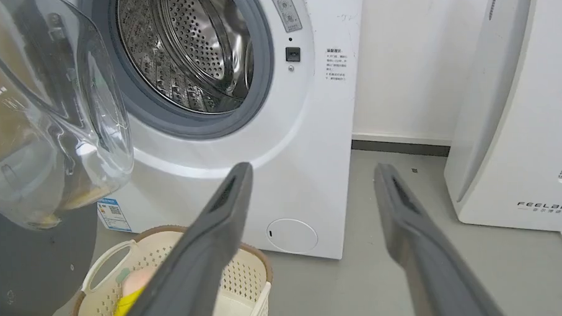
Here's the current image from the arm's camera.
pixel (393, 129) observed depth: 101.2 cm.
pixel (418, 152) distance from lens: 103.6 cm.
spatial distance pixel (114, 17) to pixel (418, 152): 94.6 cm.
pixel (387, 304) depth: 61.7 cm.
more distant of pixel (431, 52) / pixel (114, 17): Pixel (431, 52).
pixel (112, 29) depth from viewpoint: 57.3 cm.
